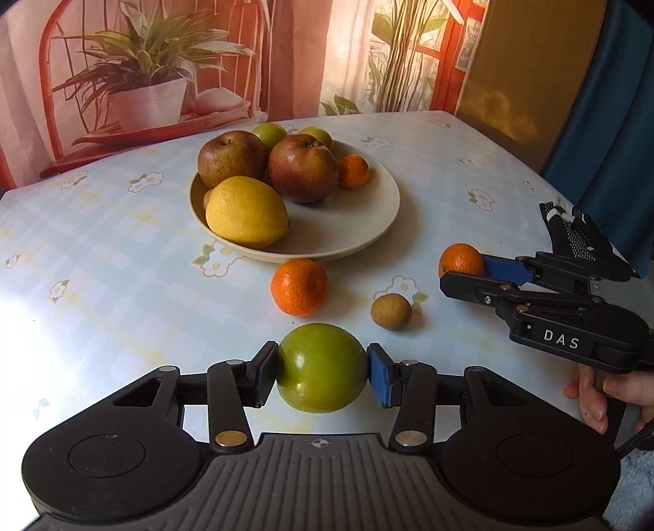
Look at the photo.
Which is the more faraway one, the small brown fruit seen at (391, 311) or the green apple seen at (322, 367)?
small brown fruit
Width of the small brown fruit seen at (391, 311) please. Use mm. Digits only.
28
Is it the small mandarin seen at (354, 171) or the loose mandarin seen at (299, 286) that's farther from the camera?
small mandarin
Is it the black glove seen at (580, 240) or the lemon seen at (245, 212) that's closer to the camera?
lemon
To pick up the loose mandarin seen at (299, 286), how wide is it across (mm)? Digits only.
39
